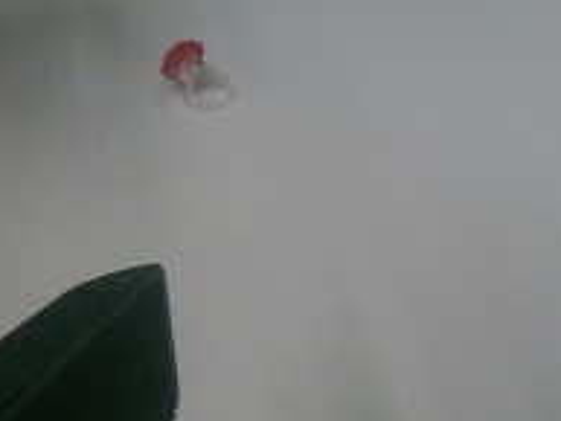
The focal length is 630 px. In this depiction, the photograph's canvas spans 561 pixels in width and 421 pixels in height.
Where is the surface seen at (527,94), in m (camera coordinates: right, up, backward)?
(0.118, 0.056, -0.290)

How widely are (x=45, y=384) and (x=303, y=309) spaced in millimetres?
166

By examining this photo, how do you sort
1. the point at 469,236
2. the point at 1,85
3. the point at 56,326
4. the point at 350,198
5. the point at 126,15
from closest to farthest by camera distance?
1. the point at 56,326
2. the point at 469,236
3. the point at 350,198
4. the point at 1,85
5. the point at 126,15

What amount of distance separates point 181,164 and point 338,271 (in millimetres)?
93

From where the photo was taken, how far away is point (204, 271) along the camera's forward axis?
0.247m

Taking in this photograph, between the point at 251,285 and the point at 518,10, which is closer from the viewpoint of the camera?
the point at 251,285

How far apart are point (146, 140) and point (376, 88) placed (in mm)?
109

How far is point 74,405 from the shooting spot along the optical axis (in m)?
0.071

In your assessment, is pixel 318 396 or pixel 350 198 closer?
pixel 318 396

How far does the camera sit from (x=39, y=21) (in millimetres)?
382

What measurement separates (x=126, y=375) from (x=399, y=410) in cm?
13.7

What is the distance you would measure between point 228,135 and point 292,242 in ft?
0.238

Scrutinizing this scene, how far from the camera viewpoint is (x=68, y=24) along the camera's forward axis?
0.376 m

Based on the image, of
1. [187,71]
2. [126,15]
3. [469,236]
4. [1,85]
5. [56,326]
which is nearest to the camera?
[56,326]

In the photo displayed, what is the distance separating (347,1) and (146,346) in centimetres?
31.4

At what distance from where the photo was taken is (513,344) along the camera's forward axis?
0.204 metres

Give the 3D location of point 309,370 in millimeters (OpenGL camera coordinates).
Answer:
(10, -54, -212)

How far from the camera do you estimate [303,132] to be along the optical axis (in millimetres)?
293

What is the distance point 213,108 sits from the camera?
0.313 metres

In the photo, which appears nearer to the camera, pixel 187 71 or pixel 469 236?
pixel 469 236

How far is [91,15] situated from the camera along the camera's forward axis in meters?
0.380

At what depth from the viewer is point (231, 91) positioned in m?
0.320

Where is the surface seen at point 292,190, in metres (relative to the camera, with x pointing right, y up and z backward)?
(0.006, 0.008, -0.270)
